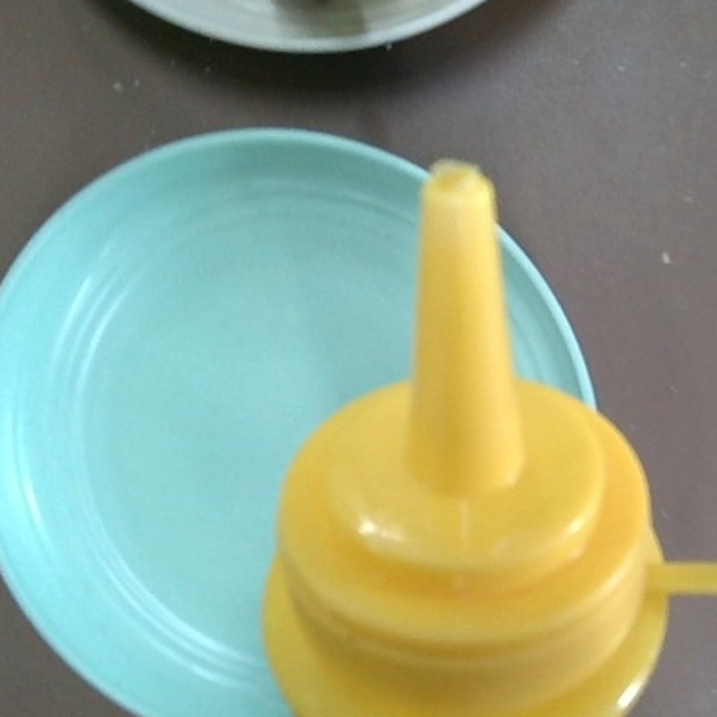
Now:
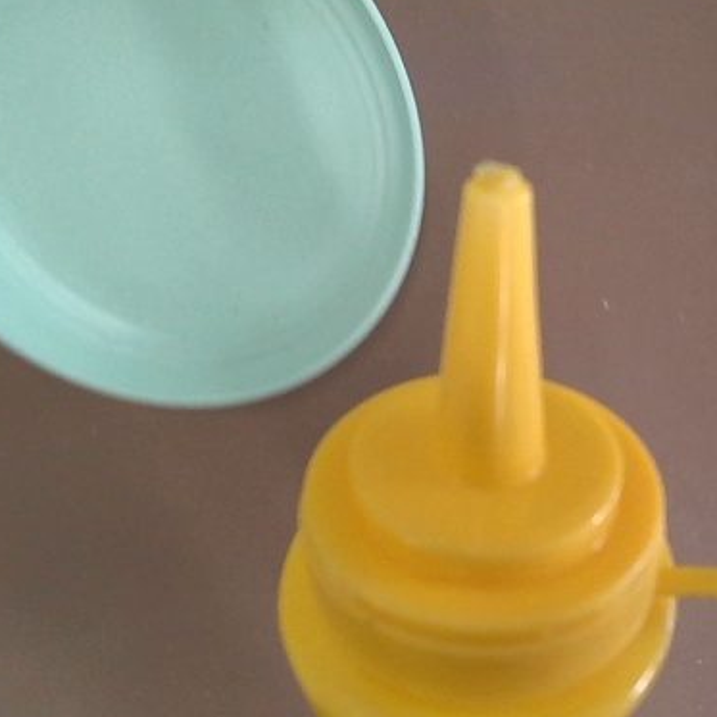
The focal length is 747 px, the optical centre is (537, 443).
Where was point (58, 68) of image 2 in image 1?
[201, 367]
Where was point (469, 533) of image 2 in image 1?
moved
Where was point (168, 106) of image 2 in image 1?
[307, 407]
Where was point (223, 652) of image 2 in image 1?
out of view
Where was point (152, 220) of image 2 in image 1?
[266, 525]
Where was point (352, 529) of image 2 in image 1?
moved
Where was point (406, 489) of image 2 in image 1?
moved
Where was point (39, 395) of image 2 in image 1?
out of view
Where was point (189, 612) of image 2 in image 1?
out of view
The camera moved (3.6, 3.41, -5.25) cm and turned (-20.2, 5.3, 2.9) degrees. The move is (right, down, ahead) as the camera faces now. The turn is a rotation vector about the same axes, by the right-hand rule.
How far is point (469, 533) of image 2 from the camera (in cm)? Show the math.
Same point in image 1: it moved, so can't triangulate
Depth ≈ 9.1 cm
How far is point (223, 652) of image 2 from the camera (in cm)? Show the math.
Same point in image 1: out of view, so can't triangulate
Depth ≈ 41.3 cm
